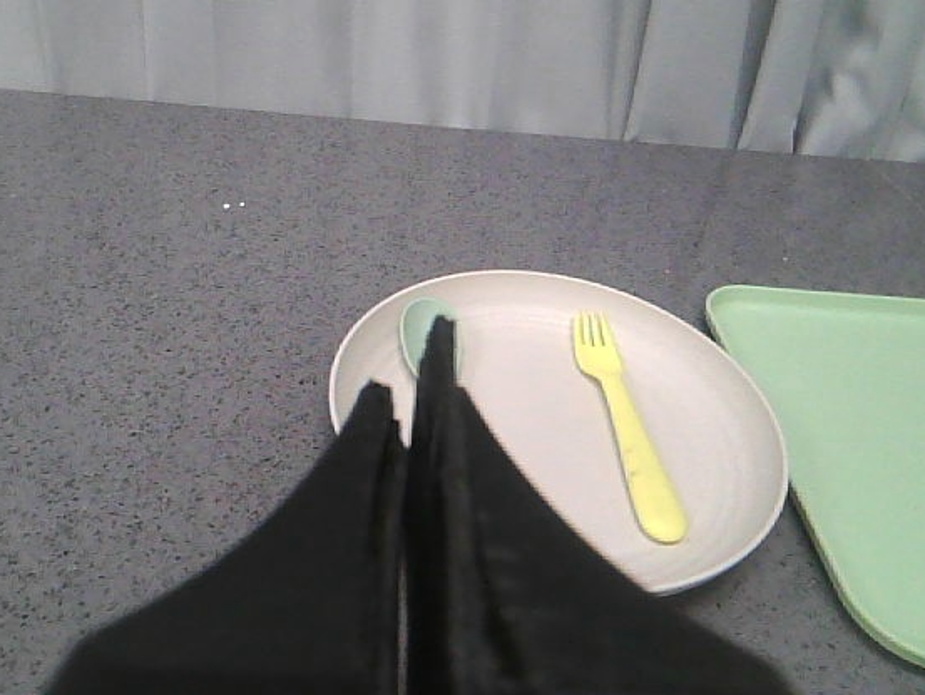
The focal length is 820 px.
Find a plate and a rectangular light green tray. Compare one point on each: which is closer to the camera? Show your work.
Plate: pixel (713, 427), depth ≈ 43.0 cm
Rectangular light green tray: pixel (853, 370), depth ≈ 49.3 cm
Comparison: 43.0 < 49.3
Closer to the camera: plate
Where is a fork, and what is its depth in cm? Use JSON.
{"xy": [658, 504], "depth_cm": 38.1}
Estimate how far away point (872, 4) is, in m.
0.721
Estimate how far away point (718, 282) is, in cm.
57.2
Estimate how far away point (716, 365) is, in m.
0.451
